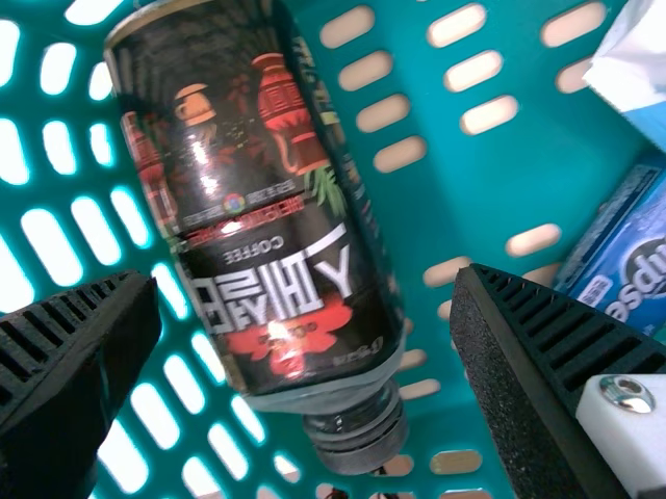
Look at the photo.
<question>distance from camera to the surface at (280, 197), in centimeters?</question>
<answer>Approximately 11.1 cm.</answer>
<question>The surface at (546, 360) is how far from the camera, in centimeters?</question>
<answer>It's roughly 7.7 cm from the lens.</answer>
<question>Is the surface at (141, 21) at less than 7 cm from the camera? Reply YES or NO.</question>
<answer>NO</answer>
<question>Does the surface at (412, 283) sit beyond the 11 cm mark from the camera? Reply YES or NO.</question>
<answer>YES</answer>
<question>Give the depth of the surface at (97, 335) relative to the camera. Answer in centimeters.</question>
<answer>That's 8.5 cm.</answer>
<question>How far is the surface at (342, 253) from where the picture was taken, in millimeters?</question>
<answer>117 mm.</answer>
